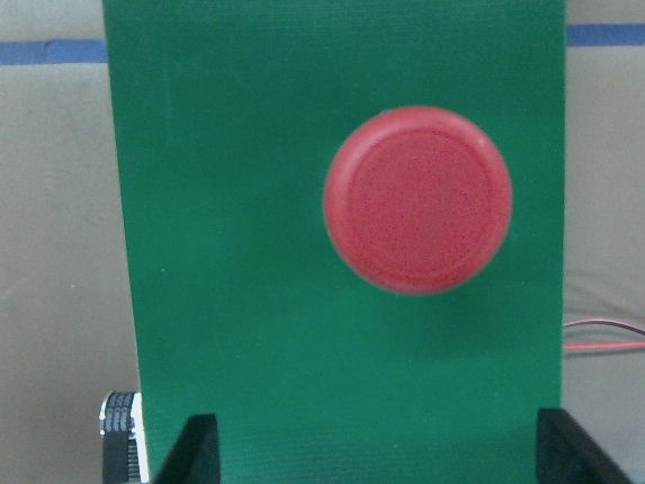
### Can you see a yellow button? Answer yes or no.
No.

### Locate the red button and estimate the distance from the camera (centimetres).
(419, 199), 15.7 cm

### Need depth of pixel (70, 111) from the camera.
Around 24.1 cm.

